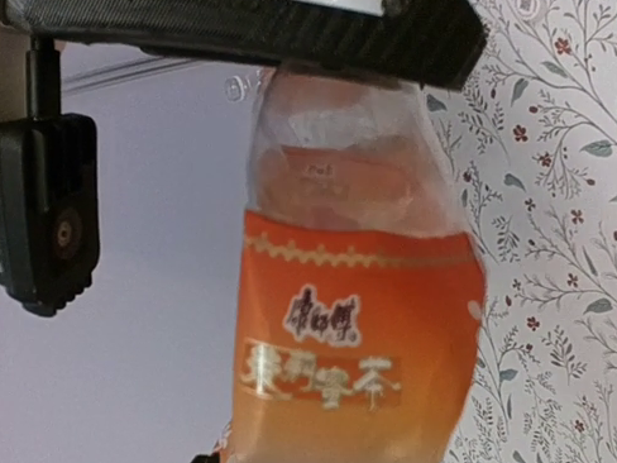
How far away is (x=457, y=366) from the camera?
6.0 centimetres

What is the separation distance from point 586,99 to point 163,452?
2.269 feet

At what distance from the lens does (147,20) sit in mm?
62

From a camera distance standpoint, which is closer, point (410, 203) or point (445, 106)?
point (410, 203)

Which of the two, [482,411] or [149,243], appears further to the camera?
[149,243]

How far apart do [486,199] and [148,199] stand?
56.7 centimetres

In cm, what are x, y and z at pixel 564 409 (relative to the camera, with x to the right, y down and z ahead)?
(28.1, 18.8, 38.5)

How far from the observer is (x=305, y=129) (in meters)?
0.07

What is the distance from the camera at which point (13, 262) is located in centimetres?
9.3

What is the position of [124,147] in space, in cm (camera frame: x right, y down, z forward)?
(-35.3, -16.6, 77.2)

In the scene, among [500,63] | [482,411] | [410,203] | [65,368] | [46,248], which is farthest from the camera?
[65,368]

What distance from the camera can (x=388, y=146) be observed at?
77 mm

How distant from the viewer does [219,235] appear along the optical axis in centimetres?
74.2

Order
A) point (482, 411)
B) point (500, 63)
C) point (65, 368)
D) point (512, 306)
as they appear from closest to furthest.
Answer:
point (500, 63) → point (512, 306) → point (482, 411) → point (65, 368)

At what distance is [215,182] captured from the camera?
2.571 feet

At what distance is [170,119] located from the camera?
0.82 metres

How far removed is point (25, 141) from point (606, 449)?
0.51m

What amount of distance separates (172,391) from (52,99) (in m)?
0.61

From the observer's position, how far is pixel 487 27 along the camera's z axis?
35.7 cm

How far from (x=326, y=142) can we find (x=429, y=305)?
0.03m

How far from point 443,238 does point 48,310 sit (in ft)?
0.33

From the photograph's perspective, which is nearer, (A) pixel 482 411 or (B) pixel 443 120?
(B) pixel 443 120

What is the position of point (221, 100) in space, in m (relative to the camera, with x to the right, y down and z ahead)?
(-0.180, -0.277, 0.869)
